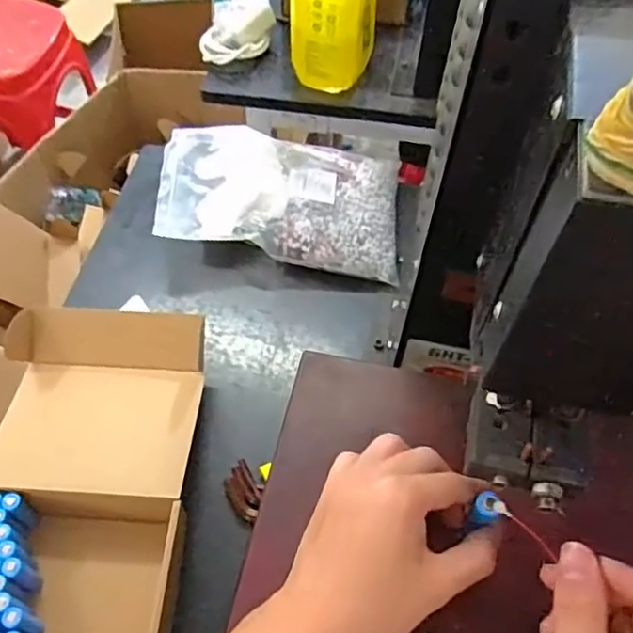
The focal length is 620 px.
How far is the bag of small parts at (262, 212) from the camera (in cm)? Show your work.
Edge pixels: (161, 172), (396, 223)
Physical span ≈ 25.1 cm
Span in pixels = √((396 − 161)² + (223 − 172)²) = 240 px
Distance = focal length × physical span / span in pixels = 620 × 25.1 / 240 = 64.8 cm
